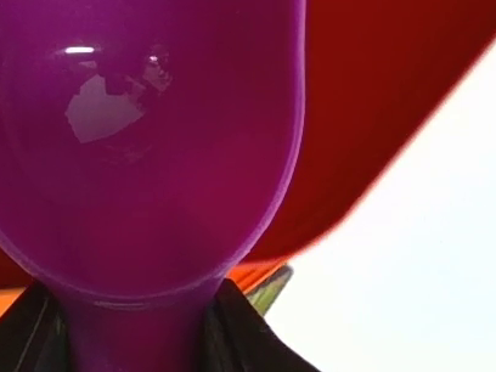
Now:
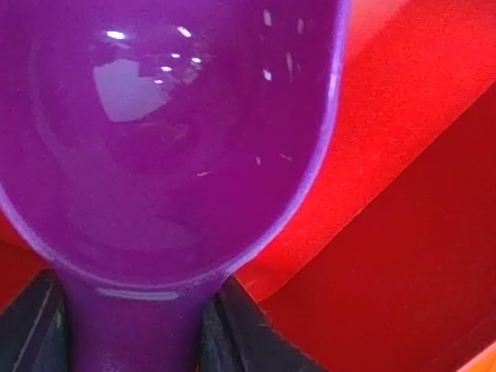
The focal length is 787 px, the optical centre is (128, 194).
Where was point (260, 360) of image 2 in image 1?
on the gripper
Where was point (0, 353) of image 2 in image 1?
on the gripper
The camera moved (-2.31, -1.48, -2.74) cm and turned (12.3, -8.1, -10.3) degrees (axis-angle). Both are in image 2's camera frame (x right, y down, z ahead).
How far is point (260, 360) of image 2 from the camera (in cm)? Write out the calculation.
In image 1: it moves with the camera, so can't triangulate
Estimated depth ~ 9.7 cm
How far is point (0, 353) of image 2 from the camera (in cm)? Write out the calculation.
In image 1: it moves with the camera, so can't triangulate
Estimated depth ~ 10.0 cm
